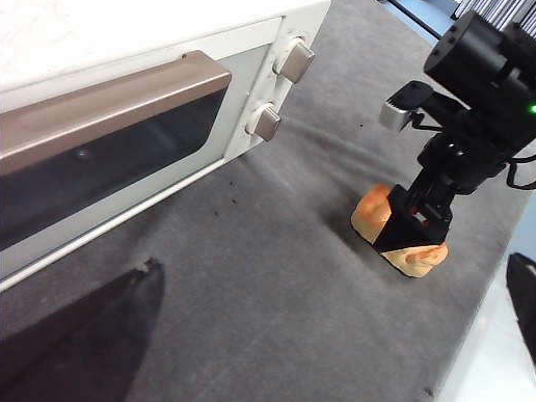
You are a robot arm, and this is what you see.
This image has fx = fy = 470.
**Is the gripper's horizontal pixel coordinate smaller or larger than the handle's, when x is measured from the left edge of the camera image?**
Larger.

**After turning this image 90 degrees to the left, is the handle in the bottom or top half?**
Bottom.

